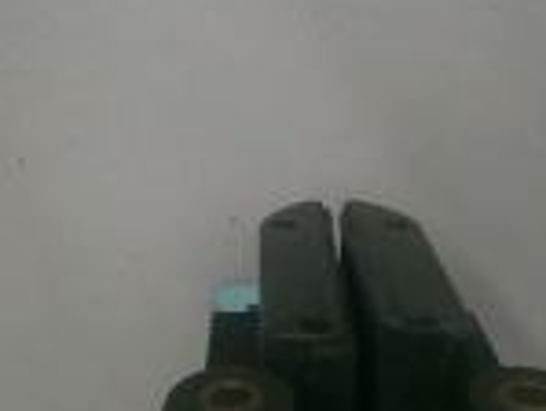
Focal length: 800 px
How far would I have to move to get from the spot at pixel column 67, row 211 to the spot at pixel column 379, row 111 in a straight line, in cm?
Around 5.2 centimeters
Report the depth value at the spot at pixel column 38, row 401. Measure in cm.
Around 12.0 centimeters
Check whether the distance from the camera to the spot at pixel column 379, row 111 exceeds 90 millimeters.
Yes
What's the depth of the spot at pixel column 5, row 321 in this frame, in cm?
Around 12.4 centimeters
